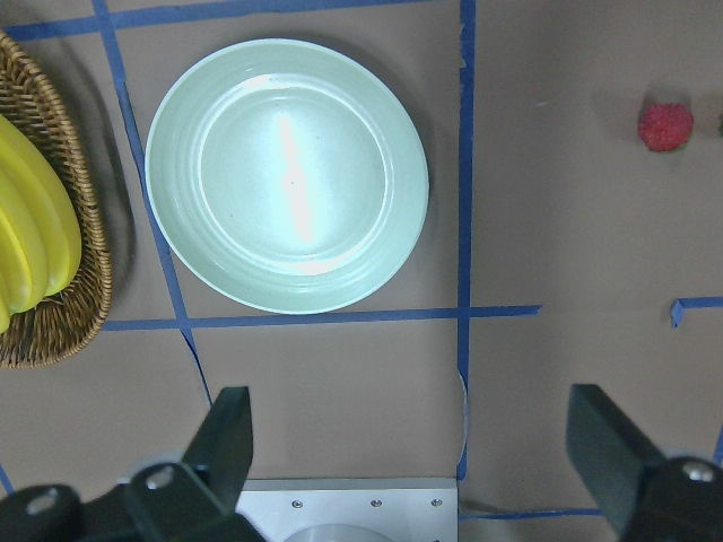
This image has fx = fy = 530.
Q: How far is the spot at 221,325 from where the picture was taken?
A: 45.0 centimetres
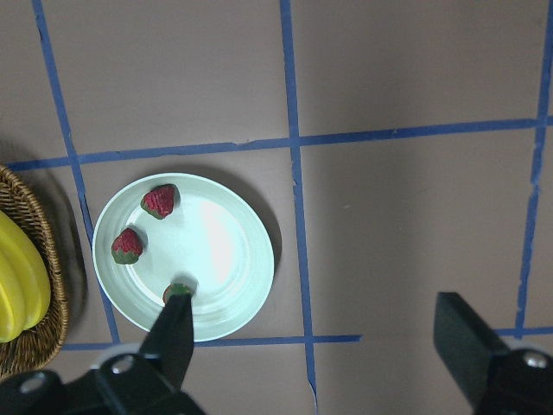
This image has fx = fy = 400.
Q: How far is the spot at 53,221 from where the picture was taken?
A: 45.8 centimetres
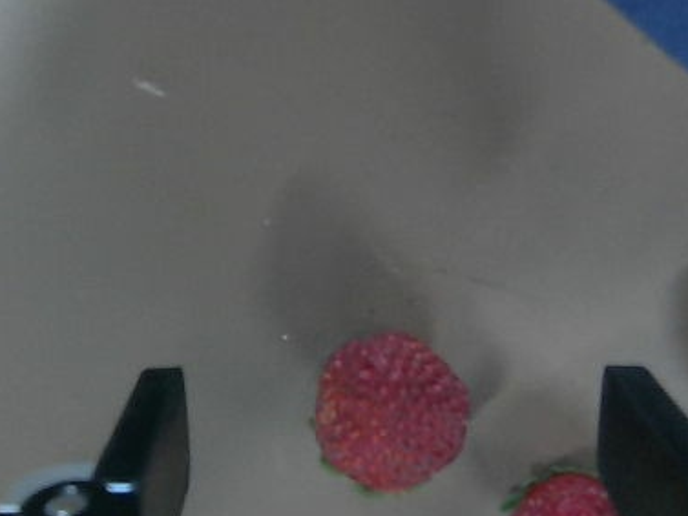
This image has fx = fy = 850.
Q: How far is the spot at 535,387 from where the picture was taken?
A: 18.9 centimetres
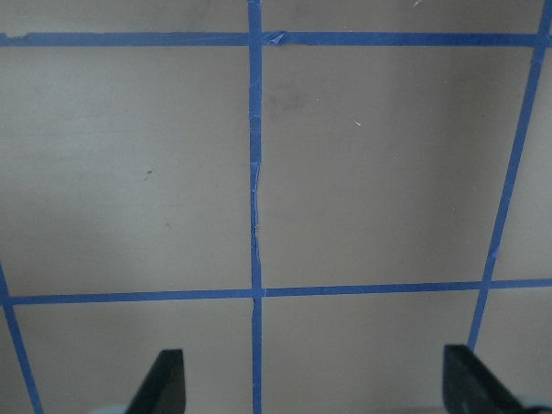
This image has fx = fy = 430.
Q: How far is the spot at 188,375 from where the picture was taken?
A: 46.3 centimetres
